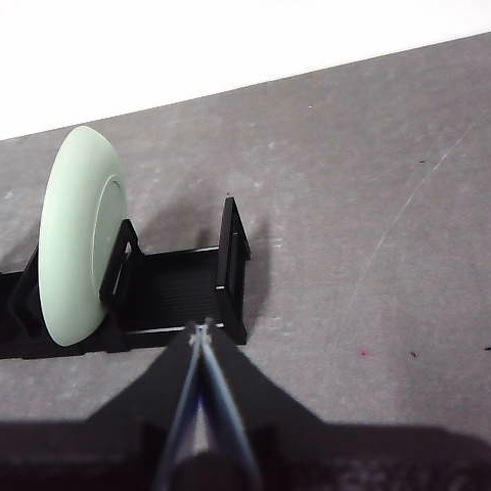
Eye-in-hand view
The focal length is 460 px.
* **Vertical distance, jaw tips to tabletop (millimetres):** 243
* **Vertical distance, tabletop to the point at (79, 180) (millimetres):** 178
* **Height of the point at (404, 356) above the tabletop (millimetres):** 0
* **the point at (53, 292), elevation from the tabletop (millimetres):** 126
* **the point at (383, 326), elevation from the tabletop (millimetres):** 0
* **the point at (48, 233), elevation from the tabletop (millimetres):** 166
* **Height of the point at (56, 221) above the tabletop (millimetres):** 171
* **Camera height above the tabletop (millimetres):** 349
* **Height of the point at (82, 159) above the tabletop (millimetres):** 184
